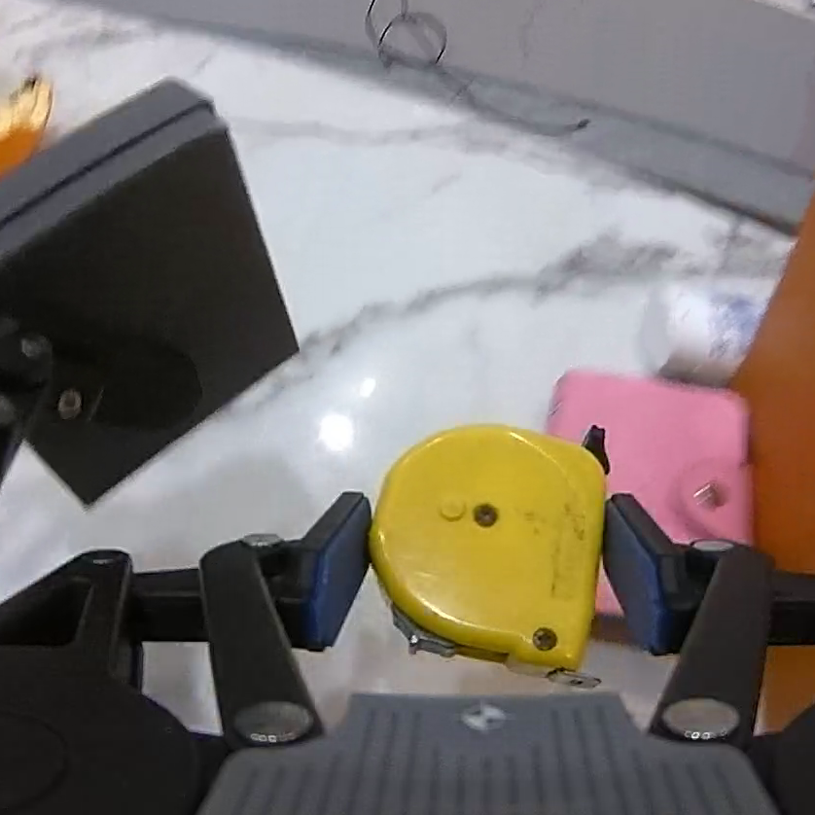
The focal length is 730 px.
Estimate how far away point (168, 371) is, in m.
0.138
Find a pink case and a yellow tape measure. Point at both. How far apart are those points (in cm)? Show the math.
Pink case: pixel (677, 443), depth ≈ 25.4 cm
Yellow tape measure: pixel (488, 522), depth ≈ 12.4 cm
Offset across the image ≈ 6.7 cm
Depth offset = 25.4 − 12.4 = 13.0 cm
Distance = √(offset across the image² + depth offset²) = √(6.7² + 13.0²) = 14.6 cm
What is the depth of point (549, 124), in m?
1.279
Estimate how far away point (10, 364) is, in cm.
9.1
